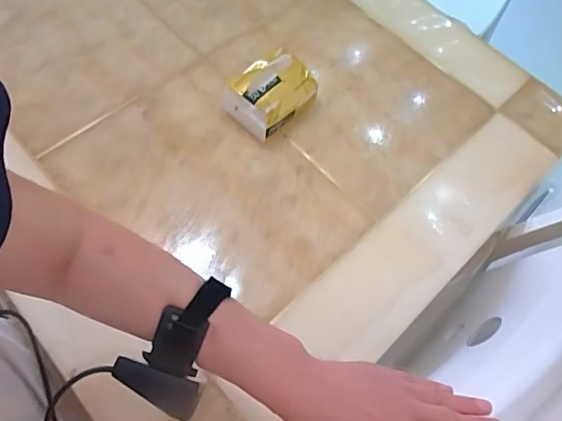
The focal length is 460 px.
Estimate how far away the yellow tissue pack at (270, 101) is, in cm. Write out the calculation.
Endpoints: (235, 120), (305, 64)
Physical size ≈ 13.7 cm
Size in pixels = √((305 − 235)² + (120 − 64)²) = 90 px
Distance from the camera = focal length × physical size ÷ size in pixels = 460 × 13.7 ÷ 90 = 70.0 cm
